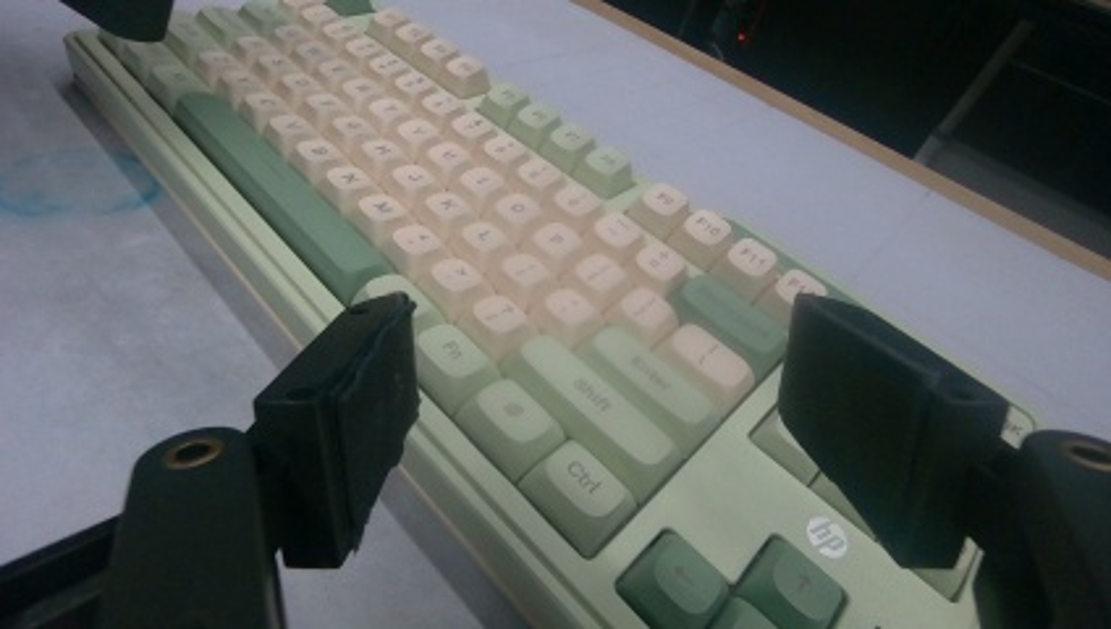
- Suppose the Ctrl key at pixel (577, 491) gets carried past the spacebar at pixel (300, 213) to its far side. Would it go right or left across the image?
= left
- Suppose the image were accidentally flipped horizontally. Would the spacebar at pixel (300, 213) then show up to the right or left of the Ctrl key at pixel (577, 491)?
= right
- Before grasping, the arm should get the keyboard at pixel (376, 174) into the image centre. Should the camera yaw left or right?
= left
